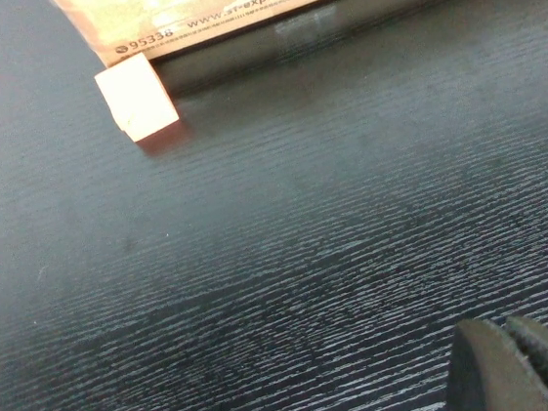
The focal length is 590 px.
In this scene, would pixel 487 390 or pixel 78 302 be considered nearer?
pixel 487 390

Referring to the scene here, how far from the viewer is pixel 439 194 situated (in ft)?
1.203

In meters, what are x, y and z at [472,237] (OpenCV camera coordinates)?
(0.119, 0.019, 0.357)

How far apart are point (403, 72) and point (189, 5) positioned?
145 millimetres

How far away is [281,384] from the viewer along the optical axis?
345 millimetres

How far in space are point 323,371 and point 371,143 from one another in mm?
146

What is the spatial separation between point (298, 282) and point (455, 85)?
0.164m

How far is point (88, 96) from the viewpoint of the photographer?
419mm

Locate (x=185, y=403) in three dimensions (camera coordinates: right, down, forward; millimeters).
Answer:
(-53, 117, 348)

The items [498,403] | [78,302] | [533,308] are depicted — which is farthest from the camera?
[78,302]

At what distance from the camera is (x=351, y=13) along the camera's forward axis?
0.412 metres

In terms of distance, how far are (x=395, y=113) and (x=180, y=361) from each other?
207 millimetres

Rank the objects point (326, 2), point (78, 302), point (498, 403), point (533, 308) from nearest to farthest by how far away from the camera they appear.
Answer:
point (498, 403) < point (533, 308) < point (78, 302) < point (326, 2)

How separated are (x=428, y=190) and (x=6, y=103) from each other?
30.0cm

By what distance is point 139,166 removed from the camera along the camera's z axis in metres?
0.397

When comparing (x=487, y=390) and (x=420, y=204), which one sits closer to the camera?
(x=487, y=390)

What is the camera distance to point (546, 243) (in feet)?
1.150

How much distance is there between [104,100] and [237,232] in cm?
13.9

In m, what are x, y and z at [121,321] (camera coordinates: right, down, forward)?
(-0.095, 0.073, 0.367)

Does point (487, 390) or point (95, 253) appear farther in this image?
point (95, 253)

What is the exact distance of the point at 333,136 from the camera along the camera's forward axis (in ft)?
1.268

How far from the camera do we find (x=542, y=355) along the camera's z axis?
0.312 ft

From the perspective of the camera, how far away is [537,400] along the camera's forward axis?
8.2 cm
